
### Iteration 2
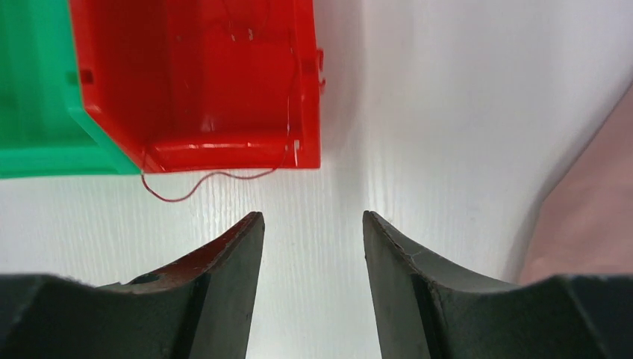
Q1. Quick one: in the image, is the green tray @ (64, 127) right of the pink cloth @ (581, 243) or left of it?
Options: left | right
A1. left


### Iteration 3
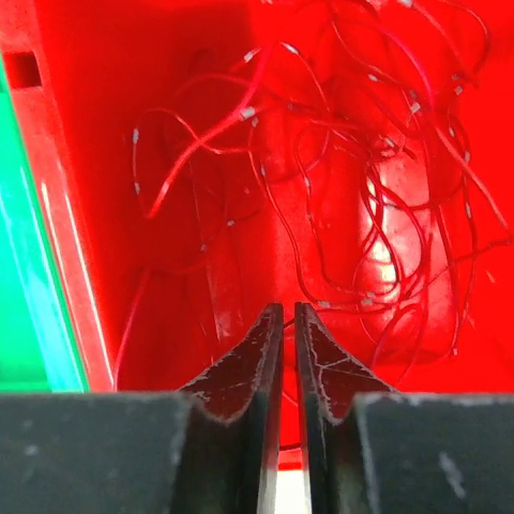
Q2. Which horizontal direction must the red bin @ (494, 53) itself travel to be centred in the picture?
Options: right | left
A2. left


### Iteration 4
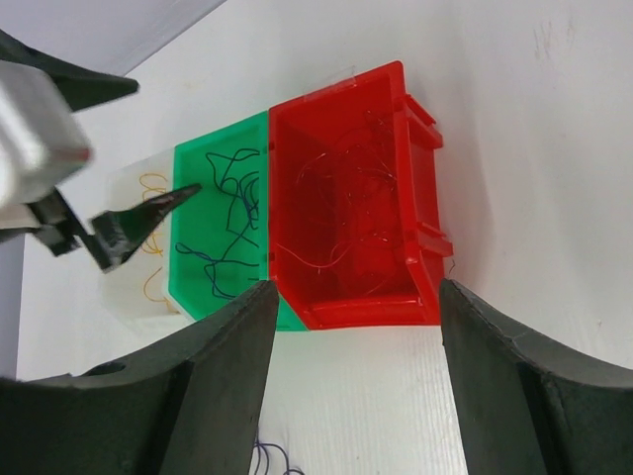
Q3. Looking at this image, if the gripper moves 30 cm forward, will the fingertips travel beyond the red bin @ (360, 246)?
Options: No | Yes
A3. Yes

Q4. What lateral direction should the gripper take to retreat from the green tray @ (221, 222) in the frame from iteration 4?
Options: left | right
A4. right

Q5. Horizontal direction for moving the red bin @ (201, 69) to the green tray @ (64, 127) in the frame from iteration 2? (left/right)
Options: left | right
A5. left

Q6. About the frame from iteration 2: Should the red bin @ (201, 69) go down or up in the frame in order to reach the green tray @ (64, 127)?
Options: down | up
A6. down

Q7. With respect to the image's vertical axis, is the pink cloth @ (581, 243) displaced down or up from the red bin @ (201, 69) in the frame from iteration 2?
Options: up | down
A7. down

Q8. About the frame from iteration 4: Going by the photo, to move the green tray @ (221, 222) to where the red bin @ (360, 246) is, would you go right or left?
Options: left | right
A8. right

